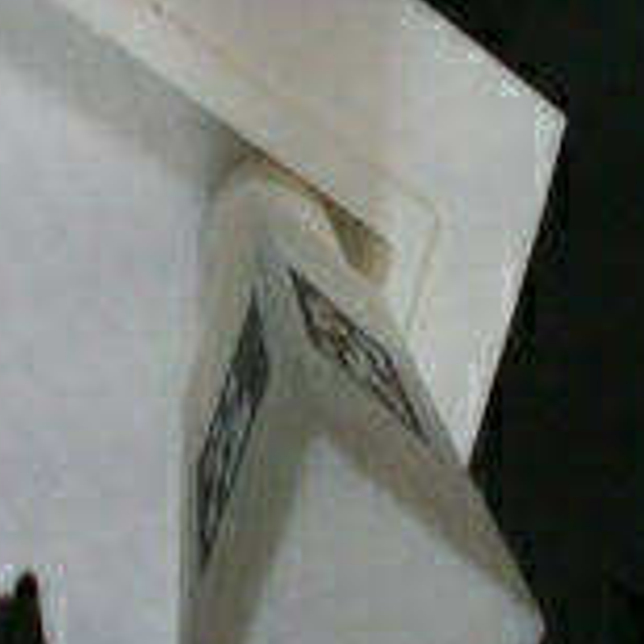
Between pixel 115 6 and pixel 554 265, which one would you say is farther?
pixel 554 265

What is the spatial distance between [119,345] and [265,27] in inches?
2.50

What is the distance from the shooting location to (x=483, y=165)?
14.0cm

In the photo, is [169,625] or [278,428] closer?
[278,428]

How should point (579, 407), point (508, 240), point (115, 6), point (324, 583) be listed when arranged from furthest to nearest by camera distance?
point (579, 407)
point (508, 240)
point (115, 6)
point (324, 583)

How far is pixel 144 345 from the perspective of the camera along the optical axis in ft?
0.535

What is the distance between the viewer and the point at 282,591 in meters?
0.070

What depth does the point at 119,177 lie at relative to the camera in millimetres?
155

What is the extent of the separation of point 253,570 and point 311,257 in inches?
2.00

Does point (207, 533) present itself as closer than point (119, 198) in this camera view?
Yes

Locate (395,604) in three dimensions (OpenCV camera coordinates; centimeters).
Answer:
(0.8, 1.7, 7.3)

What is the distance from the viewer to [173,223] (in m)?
0.159

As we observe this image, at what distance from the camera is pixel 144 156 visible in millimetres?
155

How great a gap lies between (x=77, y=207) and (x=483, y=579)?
115mm

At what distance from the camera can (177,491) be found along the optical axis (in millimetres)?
171

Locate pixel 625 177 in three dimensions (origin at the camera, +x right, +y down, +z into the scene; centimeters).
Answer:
(7.8, -2.1, 17.7)

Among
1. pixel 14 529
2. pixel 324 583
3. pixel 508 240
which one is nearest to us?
pixel 324 583

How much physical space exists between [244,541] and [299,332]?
1.8 centimetres

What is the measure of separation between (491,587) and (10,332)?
12.7cm

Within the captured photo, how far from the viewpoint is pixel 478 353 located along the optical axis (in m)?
0.147

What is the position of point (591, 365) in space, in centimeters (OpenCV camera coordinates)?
(7.3, 0.7, 18.5)

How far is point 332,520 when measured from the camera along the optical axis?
2.76 inches

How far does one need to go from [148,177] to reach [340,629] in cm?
10.2
